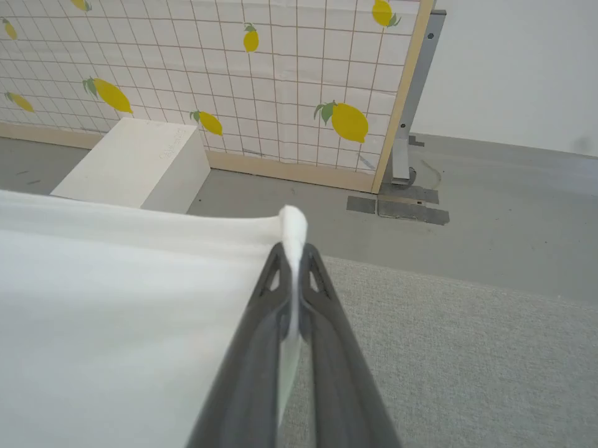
Between the point at (533, 387) and the point at (326, 239), the lens is nearest to the point at (533, 387).
The point at (299, 126) has a depth from the camera of 70.5 centimetres.
Seen from the camera, the point at (168, 54) lies at a depth of 62.9 centimetres.
From the lens, the point at (485, 189) is about 83.7 centimetres away.
Checking the point at (239, 28) against the point at (501, 329), the farther from the camera turns out to be the point at (239, 28).
The distance of the point at (533, 387) from the point at (168, 54) is about 76.7 centimetres.
